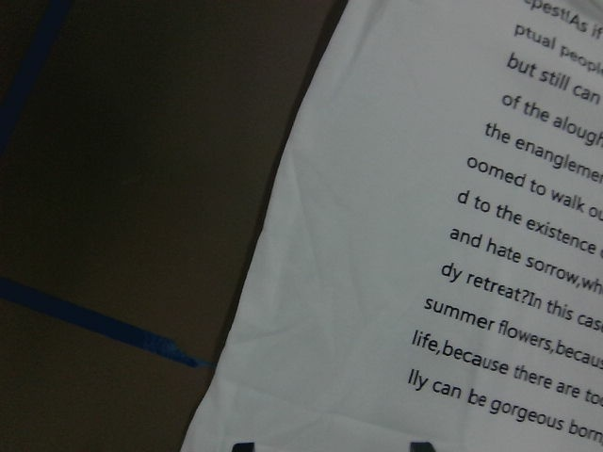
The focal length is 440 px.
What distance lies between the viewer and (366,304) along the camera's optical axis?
0.253 meters

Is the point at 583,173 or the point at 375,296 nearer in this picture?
the point at 375,296

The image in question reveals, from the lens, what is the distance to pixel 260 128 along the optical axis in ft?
0.796

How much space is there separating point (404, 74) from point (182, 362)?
20.5 cm

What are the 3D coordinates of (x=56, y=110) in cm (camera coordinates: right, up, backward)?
(-12.7, 6.1, -22.5)

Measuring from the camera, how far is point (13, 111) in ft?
0.727

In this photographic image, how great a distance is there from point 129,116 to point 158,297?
0.097 meters

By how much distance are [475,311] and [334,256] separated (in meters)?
0.090

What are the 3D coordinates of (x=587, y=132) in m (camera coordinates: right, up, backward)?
(0.180, 0.061, -0.276)

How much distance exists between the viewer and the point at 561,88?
272 mm

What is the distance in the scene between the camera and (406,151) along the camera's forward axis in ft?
0.841

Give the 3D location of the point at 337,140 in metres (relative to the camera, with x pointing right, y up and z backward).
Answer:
(0.020, 0.050, -0.250)

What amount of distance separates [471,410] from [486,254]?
3.62 inches

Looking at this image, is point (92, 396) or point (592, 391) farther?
point (592, 391)

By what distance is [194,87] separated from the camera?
23.6 cm

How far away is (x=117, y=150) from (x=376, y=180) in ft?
0.468

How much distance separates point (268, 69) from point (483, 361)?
20.9 centimetres

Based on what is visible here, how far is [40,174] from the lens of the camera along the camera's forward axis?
0.224 m

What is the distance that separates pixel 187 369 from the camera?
0.237m

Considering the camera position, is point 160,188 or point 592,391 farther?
point 592,391

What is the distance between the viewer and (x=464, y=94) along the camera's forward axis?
0.262m
